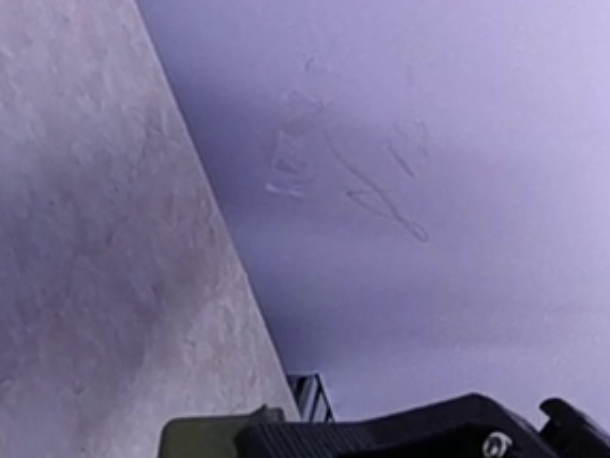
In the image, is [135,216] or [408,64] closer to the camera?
[135,216]

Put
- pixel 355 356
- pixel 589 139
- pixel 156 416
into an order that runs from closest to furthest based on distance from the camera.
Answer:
pixel 156 416
pixel 589 139
pixel 355 356

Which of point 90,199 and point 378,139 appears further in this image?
point 378,139

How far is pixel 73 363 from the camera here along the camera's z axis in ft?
1.153

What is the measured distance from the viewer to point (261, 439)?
109 mm

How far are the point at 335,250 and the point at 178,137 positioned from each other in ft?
0.674

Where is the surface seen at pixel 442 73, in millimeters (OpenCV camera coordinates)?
(122, -137, 649)

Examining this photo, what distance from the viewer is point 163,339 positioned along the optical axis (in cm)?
45.7

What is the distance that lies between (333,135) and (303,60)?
0.072m

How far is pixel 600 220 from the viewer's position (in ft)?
2.209

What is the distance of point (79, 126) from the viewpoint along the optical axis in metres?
0.433

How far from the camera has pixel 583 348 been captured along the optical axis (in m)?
0.718

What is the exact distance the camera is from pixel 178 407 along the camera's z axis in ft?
1.465

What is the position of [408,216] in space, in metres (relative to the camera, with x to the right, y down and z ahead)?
(0.096, -0.012, 0.696)

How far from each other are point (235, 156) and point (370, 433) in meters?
0.577

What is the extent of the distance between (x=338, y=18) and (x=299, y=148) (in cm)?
12.4

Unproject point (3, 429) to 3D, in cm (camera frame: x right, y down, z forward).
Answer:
(-12.4, 8.2, 28.6)

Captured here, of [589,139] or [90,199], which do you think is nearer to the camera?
[90,199]

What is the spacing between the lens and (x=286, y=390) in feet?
2.160

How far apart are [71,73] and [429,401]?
1.634ft

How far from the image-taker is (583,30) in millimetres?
619

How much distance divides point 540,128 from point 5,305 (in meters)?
0.499

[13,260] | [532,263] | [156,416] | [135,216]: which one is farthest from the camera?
[532,263]
